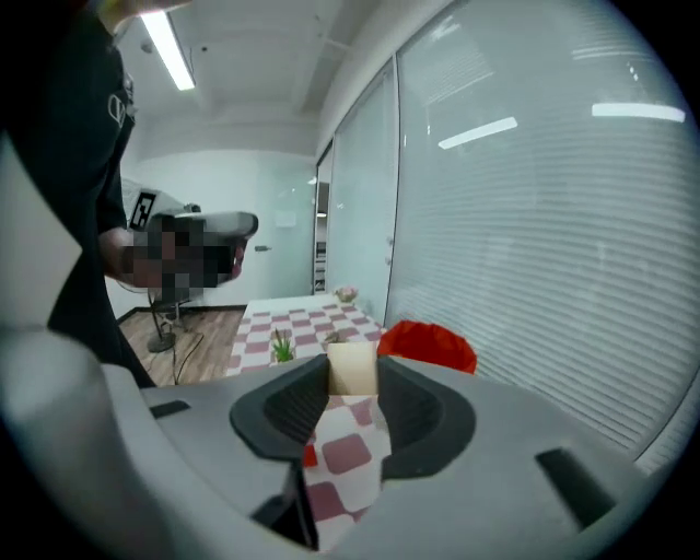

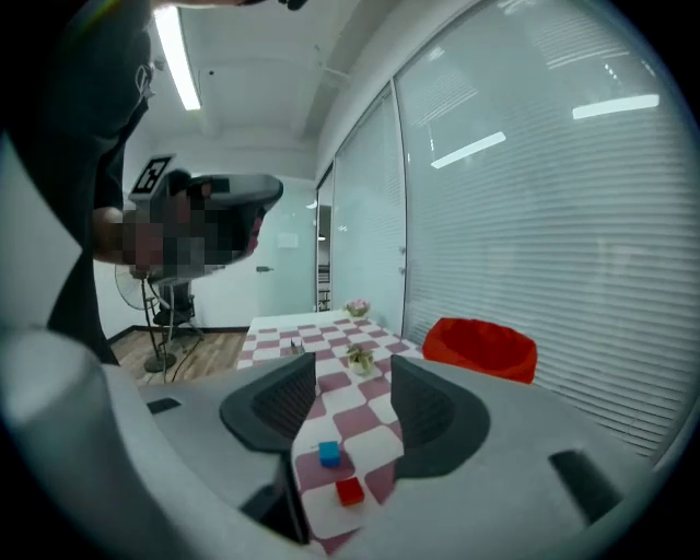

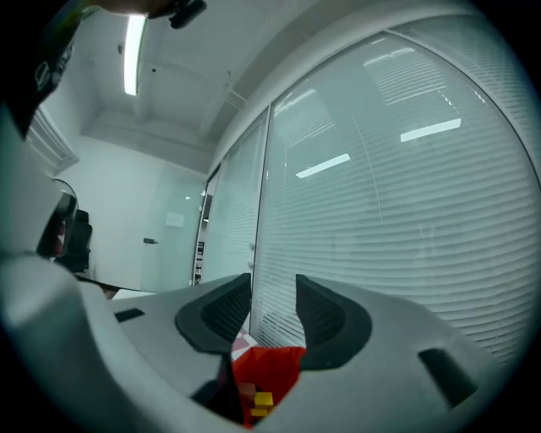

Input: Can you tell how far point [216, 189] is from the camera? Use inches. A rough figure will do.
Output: Approximately 64 in
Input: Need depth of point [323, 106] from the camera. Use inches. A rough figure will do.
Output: Approximately 20 in
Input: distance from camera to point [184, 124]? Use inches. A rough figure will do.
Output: Approximately 89 in
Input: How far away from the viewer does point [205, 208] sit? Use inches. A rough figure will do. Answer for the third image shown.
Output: Approximately 96 in
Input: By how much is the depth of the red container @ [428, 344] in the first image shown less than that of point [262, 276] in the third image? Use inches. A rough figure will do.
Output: 9 in
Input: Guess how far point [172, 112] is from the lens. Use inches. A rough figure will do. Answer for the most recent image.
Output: Approximately 74 in
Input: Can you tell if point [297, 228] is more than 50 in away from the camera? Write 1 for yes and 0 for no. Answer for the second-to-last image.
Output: 1
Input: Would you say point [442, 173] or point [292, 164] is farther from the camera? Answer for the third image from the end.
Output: Point [292, 164]
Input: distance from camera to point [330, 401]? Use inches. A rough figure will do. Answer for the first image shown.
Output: Approximately 14 in
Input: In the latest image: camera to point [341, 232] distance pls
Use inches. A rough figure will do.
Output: Approximately 14 in
